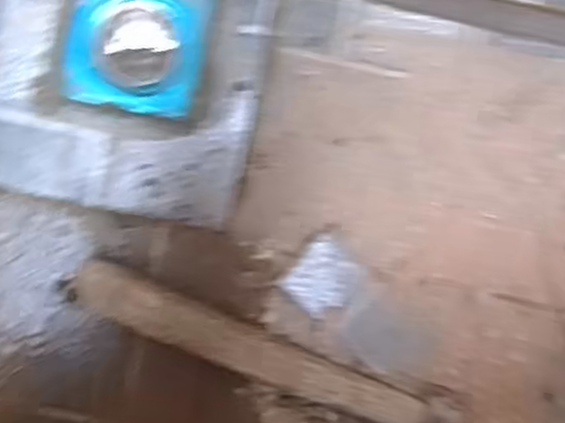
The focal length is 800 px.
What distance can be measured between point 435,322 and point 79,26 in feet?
1.157

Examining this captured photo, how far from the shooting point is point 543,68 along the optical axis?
24.22 inches

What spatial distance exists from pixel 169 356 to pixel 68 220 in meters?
0.128

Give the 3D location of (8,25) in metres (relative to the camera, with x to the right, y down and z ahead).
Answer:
(-0.201, -0.137, 0.586)

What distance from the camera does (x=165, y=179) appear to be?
605 millimetres

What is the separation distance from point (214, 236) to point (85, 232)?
3.82 inches

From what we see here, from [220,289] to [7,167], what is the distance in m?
0.183

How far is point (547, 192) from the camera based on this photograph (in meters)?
0.634

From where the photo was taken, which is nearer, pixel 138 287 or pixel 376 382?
pixel 138 287

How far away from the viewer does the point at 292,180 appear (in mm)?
615

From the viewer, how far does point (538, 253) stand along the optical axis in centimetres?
63.7

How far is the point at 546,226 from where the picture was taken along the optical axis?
2.092ft

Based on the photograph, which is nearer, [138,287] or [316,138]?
[138,287]

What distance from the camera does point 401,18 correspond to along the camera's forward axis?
2.001ft

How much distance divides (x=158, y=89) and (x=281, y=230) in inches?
5.64

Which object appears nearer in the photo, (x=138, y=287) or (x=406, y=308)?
(x=138, y=287)

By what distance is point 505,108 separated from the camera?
24.33 inches

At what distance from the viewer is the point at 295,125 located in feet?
2.011

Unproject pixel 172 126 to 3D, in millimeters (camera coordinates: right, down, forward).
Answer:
(-83, -65, 606)

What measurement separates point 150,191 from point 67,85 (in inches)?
3.94

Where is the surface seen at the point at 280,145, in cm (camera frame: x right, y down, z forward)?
(-0.2, -5.1, 61.2)
